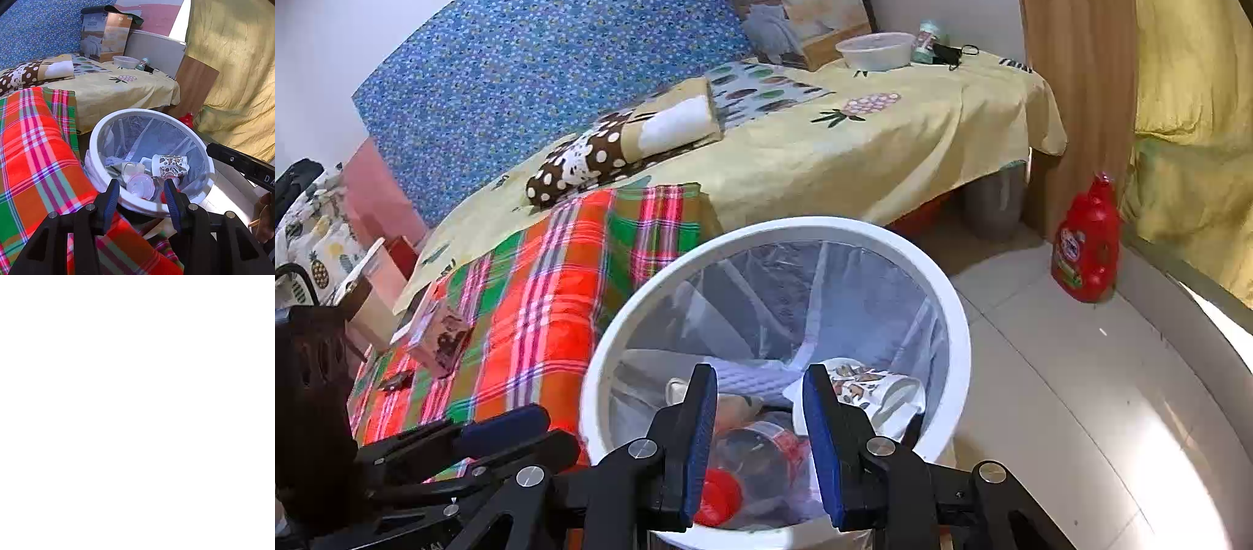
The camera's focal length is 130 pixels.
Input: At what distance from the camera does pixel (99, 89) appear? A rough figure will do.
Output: Approx. 21 inches
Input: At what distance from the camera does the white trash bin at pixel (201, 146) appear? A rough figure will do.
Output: Approx. 11 inches
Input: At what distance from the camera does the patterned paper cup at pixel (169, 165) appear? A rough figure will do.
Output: Approx. 11 inches
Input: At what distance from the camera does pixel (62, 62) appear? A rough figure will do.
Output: Approx. 20 inches
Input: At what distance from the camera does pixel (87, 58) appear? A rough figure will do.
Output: Approx. 39 inches
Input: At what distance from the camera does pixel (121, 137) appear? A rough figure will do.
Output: Approx. 13 inches
